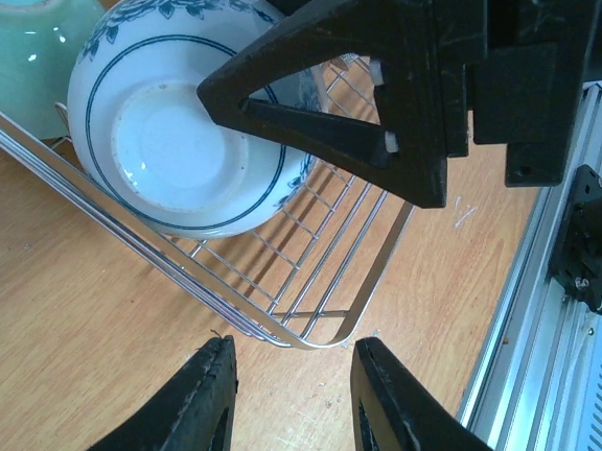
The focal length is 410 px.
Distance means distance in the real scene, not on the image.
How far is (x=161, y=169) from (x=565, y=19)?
123 mm

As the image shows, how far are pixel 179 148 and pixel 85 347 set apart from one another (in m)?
0.164

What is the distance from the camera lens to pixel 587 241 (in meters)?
0.475

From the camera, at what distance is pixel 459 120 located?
0.299 feet

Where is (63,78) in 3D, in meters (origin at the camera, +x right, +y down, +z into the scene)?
(-0.132, -0.082, 0.220)

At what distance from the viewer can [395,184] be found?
0.385ft

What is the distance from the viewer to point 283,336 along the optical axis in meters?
0.184

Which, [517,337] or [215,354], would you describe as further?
[517,337]

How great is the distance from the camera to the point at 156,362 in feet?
0.836

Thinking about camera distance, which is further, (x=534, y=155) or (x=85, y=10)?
(x=85, y=10)

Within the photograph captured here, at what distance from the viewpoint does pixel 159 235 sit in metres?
0.175

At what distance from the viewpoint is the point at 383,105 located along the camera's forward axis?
98 millimetres

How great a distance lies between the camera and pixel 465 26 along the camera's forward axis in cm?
7.4

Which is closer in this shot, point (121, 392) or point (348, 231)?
point (121, 392)

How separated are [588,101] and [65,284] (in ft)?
2.444

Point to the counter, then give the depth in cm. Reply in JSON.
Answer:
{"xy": [66, 364], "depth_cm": 23.4}

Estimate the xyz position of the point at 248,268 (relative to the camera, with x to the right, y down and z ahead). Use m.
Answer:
(-0.039, 0.032, 0.302)

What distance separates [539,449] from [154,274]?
35.6cm
